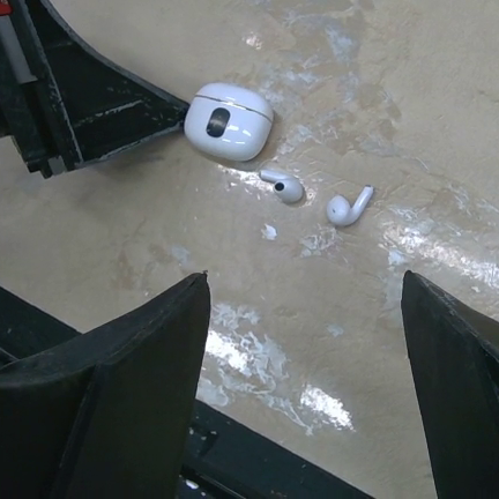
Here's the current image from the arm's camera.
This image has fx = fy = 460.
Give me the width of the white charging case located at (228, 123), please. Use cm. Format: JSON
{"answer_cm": 5.2}
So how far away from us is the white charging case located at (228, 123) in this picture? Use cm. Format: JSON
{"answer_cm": 27.1}
